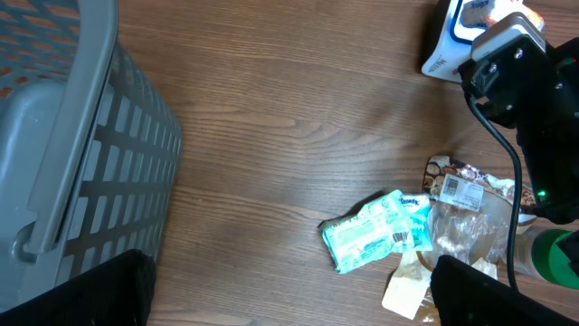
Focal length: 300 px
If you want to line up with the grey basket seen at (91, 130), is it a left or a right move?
Left
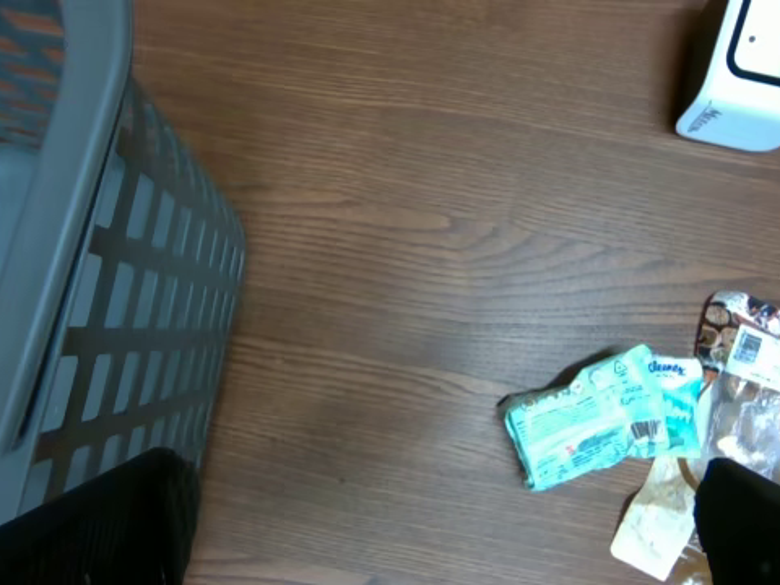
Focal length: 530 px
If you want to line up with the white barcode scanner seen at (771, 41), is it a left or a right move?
Right
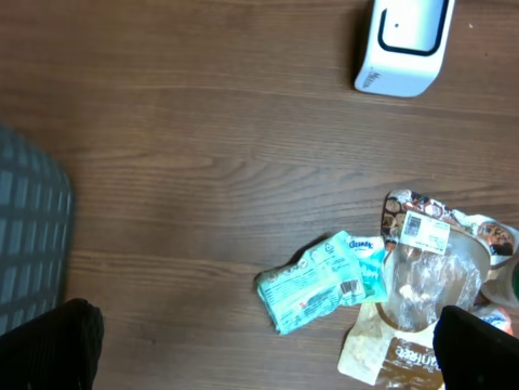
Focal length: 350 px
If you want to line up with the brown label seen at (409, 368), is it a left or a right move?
Right
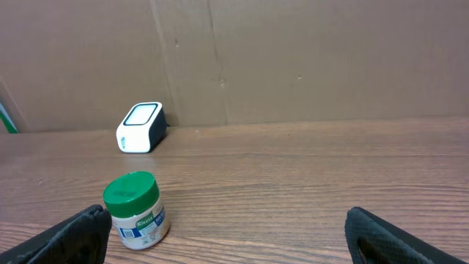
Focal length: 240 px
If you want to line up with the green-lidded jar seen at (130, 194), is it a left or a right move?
Left
